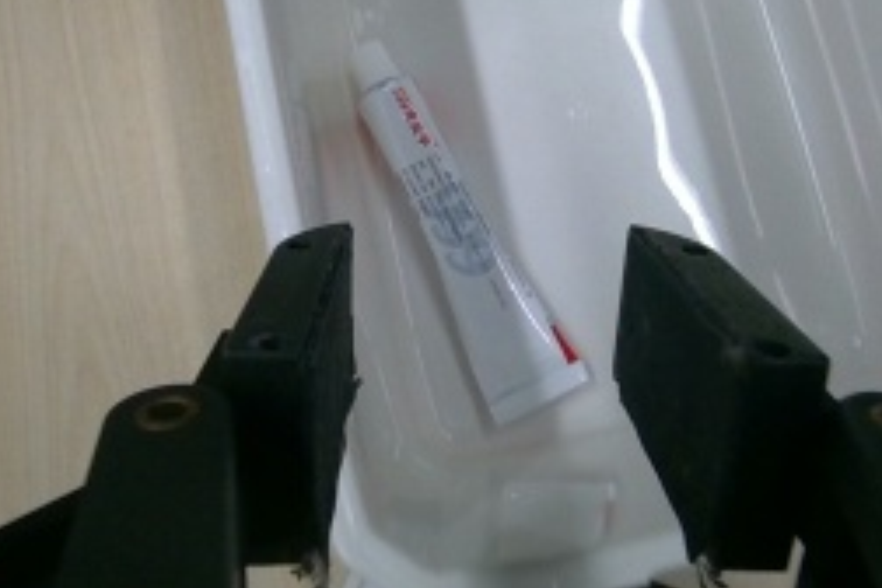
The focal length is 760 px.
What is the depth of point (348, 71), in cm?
27.3
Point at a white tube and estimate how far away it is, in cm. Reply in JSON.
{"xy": [530, 369], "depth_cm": 25.5}
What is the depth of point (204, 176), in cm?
27.9
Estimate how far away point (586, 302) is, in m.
0.264
